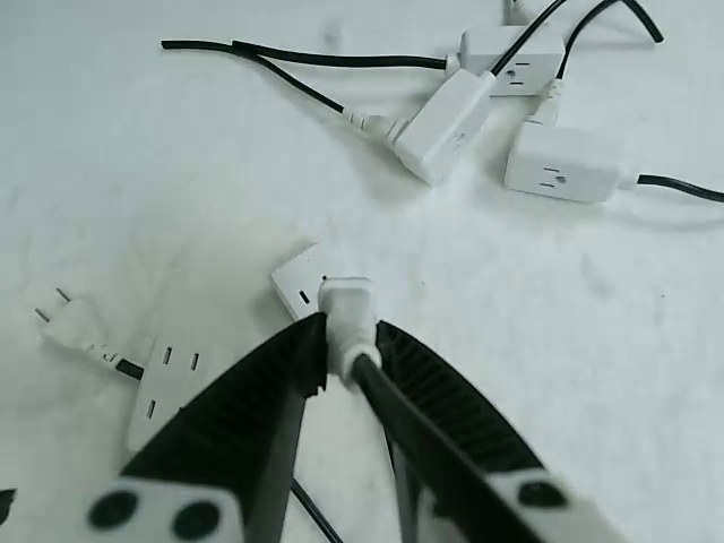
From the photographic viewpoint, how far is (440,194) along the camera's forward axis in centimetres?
25.8

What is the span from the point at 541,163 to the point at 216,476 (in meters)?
0.200

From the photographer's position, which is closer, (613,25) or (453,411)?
(453,411)

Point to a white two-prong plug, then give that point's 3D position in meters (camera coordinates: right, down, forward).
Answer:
(345, 316), at (-0.002, 0.013, 0.129)

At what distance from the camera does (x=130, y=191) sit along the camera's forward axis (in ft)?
0.903

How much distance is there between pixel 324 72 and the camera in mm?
294

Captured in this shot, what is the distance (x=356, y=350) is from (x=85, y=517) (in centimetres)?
6.3

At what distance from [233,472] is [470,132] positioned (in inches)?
8.20

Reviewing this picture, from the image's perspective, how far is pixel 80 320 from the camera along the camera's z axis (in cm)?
24.4

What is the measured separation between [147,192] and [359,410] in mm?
159

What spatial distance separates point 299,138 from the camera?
0.278 m

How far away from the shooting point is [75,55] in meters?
0.318

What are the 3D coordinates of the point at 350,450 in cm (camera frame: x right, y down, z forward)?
(-0.2, 7.9, 21.7)

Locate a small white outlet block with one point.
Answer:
(296,284)

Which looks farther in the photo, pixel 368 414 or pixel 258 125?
pixel 258 125

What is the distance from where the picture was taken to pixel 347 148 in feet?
0.894

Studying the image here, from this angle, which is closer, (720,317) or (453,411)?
(453,411)

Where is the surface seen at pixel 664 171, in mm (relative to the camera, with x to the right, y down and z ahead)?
(152, -45, 253)

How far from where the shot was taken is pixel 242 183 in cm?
27.0
